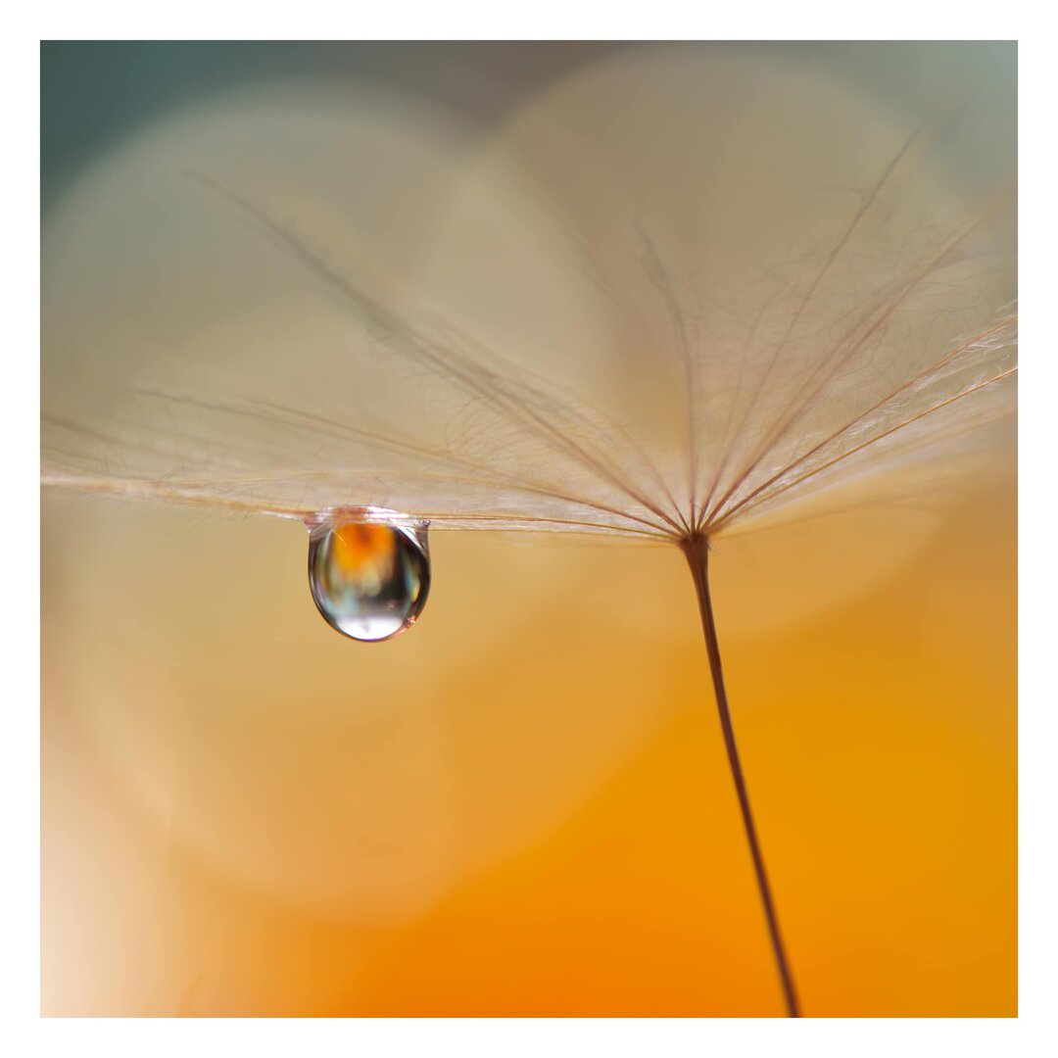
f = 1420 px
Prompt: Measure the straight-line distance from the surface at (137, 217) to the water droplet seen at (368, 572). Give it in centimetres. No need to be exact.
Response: It's about 2 centimetres.

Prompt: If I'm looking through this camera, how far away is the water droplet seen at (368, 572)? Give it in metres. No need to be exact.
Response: Depth: 0.03 metres.

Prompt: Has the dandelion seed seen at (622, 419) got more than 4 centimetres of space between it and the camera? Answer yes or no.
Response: no

